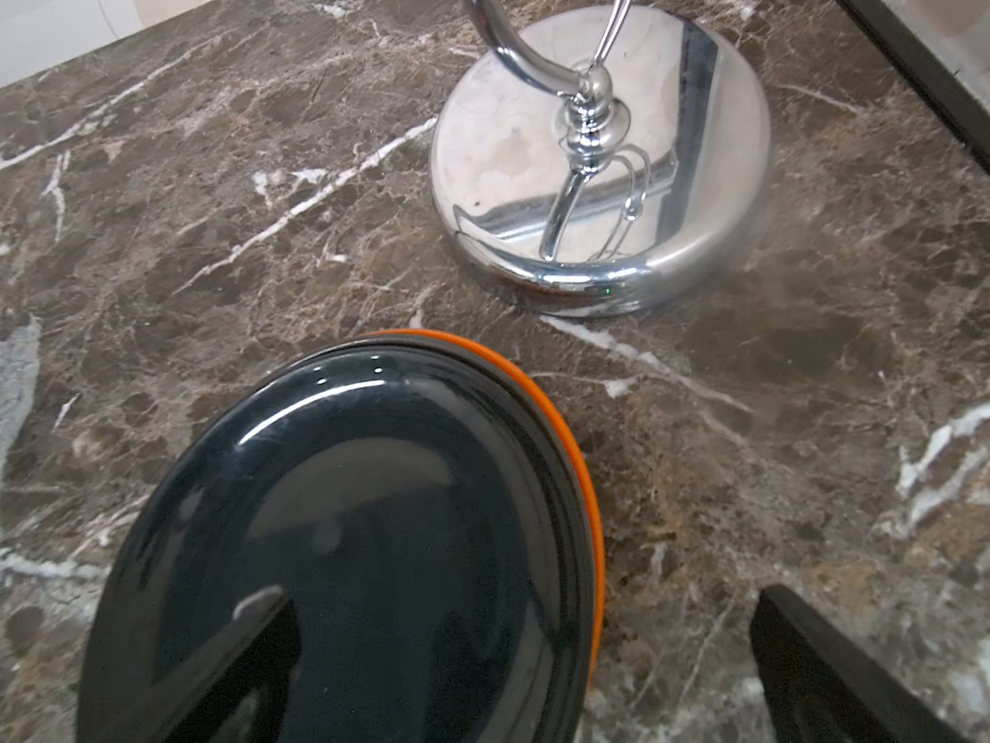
(1) Robot, is the black plate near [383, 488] under 13 centimeters from your finger tips?
Solution: Yes.
